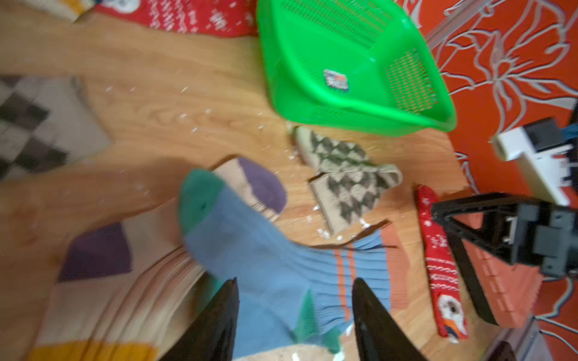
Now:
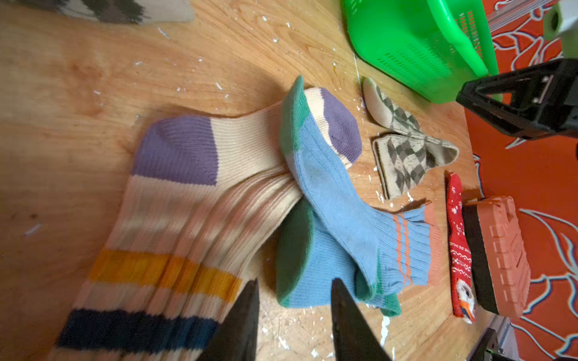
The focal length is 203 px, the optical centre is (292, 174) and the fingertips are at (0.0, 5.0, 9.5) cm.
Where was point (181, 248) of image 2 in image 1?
[100, 331]
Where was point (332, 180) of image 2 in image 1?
[249, 238]
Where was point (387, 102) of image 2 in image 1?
[325, 141]
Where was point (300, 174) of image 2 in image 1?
[196, 250]
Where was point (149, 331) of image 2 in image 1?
out of view
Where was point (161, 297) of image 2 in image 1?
out of view
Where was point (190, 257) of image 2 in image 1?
[106, 338]
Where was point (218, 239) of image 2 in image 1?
[132, 318]
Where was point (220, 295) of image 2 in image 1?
out of view
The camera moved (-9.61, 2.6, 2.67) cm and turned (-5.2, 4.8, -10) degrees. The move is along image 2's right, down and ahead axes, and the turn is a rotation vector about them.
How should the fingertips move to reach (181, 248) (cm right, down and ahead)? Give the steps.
In image 1: (100, 331)
Lens distortion: small
Corrected for the turn = (100, 331) rotated by (5.2, -4.8, 10) degrees = (53, 279)
Parallax in x = 53 - 181 = -128 px
Pixels from centre = 53 - 292 = -239 px
Depth = (focal length · move right - pixels from centre · move ahead) / parallax = (203 · (-9.61) - (-239) · 2.67) / (-128) = (-1950.83 - (-638.13)) / (-128) = -1312.7 / (-128) = 10.3 cm
Right of the camera ≈ -5.7 cm
Down from the camera ≈ 3.5 cm
Offset = (right, down, depth) - fingertips = (-5.7, 3.5, 10.3) - (0.0, 5.0, 9.5) = (-5.7, -1.5, 0.8) cm
Between the fingers? no
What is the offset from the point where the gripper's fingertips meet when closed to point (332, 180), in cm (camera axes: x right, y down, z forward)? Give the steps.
In image 1: (249, 238)
Lens distortion: small
Corrected for the turn = (249, 238) rotated by (5.2, -4.8, 10) degrees = (223, 210)
Parallax in x = 223 - 332 = -109 px
Pixels from centre = 223 - 292 = -69 px
Depth = (focal length · move right - pixels from centre · move ahead) / parallax = (203 · (-9.61) - (-69) · 2.67) / (-109) = (-1950.83 - (-184.23)) / (-109) = -1766.6 / (-109) = 16.2 cm
Right of the camera = (x - centre x) · depth / focal length = (332 - 292) · 16.2 / 203 = 3.2 cm
Down from the camera = (y - centre y) · depth / focal length = (180 - 174) · 16.2 / 203 = 0.5 cm
Offset = (right, down, depth) - fingertips = (3.2, 0.5, 16.2) - (0.0, 5.0, 9.5) = (3.2, -4.5, 6.7) cm
Between the fingers? no
